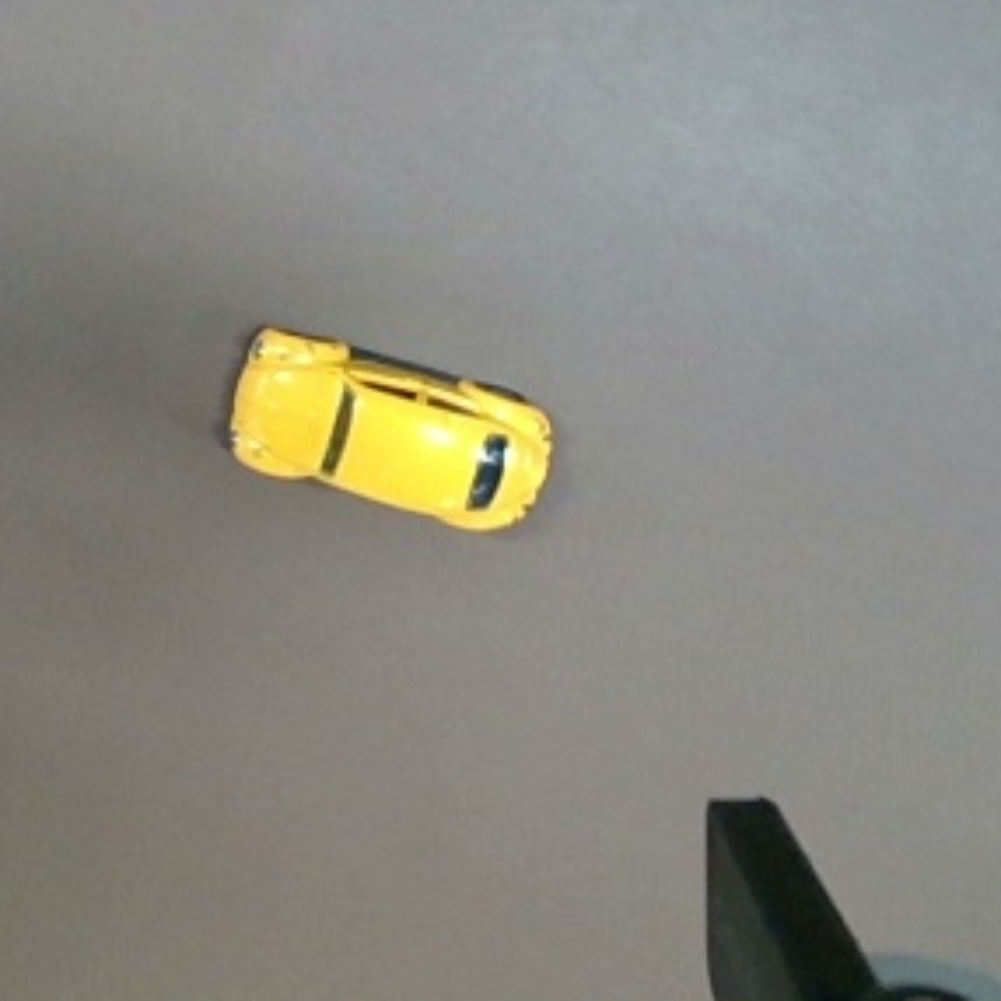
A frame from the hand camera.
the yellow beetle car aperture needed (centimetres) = 4
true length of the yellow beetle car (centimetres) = 10
